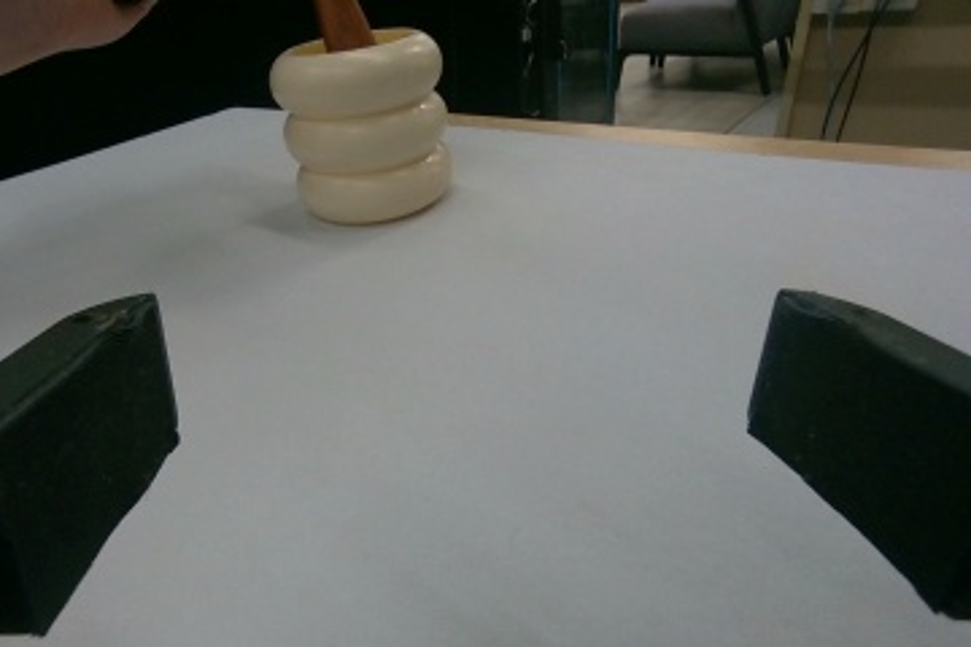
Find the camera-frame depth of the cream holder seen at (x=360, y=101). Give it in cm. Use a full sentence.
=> Relative to the camera, the cream holder seen at (x=360, y=101) sits at a depth of 32.0 cm.
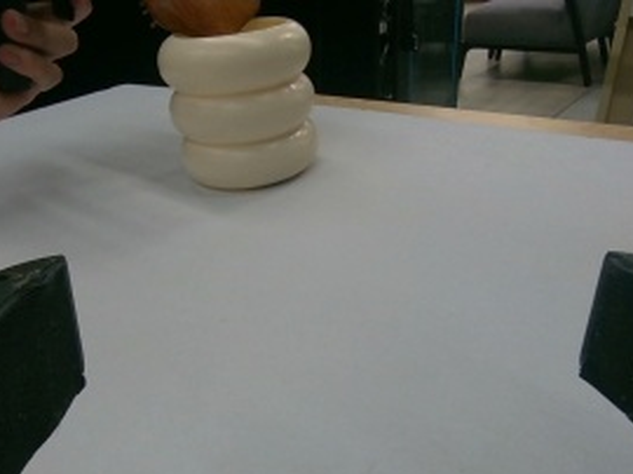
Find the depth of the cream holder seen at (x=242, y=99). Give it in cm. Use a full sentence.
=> Relative to the camera, the cream holder seen at (x=242, y=99) sits at a depth of 32.4 cm.
